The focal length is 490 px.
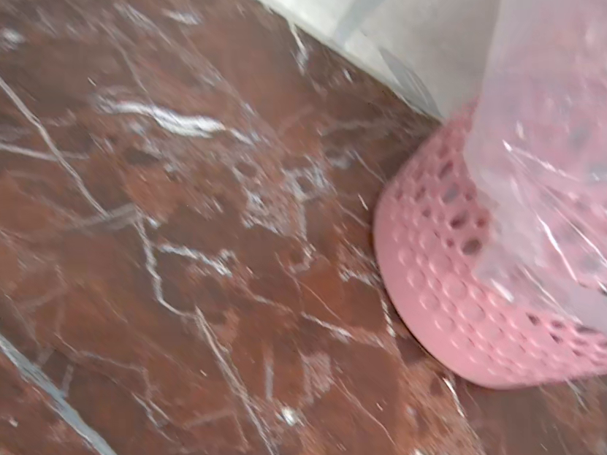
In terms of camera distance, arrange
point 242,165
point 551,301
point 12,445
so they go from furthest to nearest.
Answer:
point 242,165 > point 551,301 > point 12,445

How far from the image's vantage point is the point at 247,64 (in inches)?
18.34

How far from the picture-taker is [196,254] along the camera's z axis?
34.3 cm

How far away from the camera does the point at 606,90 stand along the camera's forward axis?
0.25 m

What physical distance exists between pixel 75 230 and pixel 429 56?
0.43 m

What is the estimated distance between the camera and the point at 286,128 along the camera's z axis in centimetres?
45.5

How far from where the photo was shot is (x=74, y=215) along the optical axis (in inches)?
12.08

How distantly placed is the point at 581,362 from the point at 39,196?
14.46 inches

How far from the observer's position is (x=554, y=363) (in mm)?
360

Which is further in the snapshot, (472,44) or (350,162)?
(472,44)

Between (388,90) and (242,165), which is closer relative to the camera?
(242,165)

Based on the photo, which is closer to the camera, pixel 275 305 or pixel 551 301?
pixel 551 301

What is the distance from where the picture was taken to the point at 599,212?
10.30 inches

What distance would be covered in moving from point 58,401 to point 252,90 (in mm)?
302

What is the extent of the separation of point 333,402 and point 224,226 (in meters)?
0.14

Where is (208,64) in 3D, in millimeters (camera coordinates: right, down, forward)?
(-86, -130, 439)

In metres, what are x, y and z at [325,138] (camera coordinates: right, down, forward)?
(0.014, -0.073, 0.475)

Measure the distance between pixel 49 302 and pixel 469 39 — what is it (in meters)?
0.48

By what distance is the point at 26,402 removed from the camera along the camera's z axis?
9.42 inches

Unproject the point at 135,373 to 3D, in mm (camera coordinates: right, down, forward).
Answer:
(-103, 83, 281)

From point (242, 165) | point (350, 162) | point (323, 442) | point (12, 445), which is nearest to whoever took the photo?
point (12, 445)

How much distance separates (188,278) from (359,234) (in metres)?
0.17

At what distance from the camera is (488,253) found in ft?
1.03
